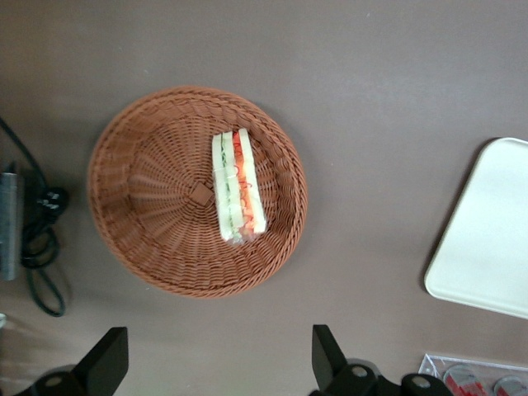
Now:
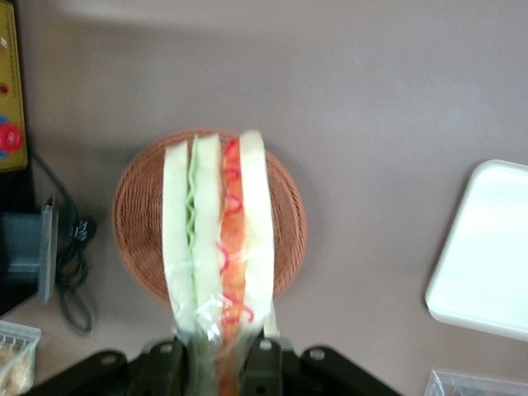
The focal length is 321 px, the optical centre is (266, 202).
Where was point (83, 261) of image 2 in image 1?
[54, 237]
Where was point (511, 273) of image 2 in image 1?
[512, 255]
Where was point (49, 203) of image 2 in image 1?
[11, 170]
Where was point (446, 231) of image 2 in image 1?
[451, 210]
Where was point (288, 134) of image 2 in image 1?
[289, 99]
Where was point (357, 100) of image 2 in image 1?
[366, 64]
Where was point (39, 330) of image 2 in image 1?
[3, 315]
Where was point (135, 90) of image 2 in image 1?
[114, 41]
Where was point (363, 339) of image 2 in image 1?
[358, 322]
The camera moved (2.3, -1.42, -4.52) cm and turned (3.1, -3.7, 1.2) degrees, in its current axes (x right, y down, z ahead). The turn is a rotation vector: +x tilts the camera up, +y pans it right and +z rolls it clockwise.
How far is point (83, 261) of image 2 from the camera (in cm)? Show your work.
Same point in image 1: (54, 237)
Lens distortion: small
Without the rotation = (54, 237) rotated by (-3.1, 3.7, -1.2) degrees = (82, 257)
Parallax in y = 257 - 261 = -4 px, too small to triangulate
Depth ≈ 55.4 cm
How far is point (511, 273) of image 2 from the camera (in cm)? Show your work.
Same point in image 1: (512, 255)
Lens distortion: small
Without the rotation = (512, 255) rotated by (-3.1, 3.7, -1.2) degrees = (551, 271)
Parallax in x = 551 - 511 = 40 px
Pixels from centre = 551 - 266 = 285 px
Depth = (focal length · move right - pixels from centre · move ahead) / parallax = (321 · 2.3 - 285 · (-4.52)) / 40 = (738.3 - (-1288.2)) / 40 = 2026.5 / 40 = 50.7 cm
